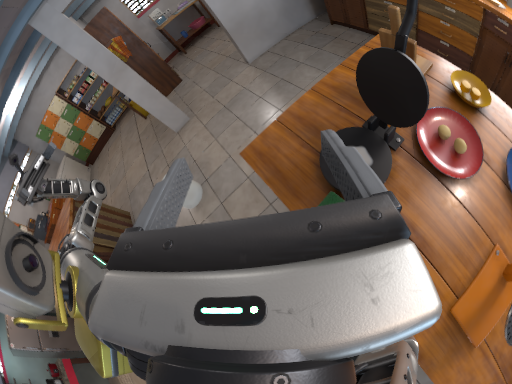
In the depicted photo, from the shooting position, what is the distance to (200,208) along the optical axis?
1.803 m

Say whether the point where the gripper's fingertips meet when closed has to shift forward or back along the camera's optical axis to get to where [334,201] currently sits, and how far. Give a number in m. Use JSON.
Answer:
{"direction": "forward", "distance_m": 0.299}

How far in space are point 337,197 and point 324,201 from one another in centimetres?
3.3

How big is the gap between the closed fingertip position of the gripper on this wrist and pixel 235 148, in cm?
175.1

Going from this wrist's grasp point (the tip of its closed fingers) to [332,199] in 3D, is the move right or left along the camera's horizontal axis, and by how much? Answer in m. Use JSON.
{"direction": "right", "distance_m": 0.182}

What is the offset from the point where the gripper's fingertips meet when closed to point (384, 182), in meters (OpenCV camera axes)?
(0.306, 0.006, 0.263)

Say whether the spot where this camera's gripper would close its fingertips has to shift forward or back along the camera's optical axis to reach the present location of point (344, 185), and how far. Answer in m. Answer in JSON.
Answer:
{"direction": "back", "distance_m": 0.046}

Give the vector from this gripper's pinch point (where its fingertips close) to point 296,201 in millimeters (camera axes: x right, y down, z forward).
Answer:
(108, 53, 373)

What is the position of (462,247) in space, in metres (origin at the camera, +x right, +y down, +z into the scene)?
(0.488, 0.131, 0.288)

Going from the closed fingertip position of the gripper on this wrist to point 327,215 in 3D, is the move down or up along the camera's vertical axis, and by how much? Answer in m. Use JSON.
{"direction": "down", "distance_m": 0.036}

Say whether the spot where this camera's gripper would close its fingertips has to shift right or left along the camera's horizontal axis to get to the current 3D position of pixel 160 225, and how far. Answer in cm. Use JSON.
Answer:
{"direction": "left", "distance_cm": 5.1}

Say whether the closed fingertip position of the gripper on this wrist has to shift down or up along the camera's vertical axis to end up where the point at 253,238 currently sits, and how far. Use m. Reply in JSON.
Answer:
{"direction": "down", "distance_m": 0.043}

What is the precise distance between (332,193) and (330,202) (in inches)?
0.88

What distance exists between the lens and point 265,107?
1863mm

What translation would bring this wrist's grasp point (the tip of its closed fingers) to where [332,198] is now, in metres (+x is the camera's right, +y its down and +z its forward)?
(0.182, 0.044, 0.303)

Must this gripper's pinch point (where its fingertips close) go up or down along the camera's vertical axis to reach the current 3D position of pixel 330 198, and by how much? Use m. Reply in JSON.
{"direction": "down", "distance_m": 0.044}

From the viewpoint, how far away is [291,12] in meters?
1.921

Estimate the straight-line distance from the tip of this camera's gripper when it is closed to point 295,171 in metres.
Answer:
0.417

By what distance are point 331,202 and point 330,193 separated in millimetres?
22

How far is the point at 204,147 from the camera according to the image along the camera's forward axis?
205.1 cm
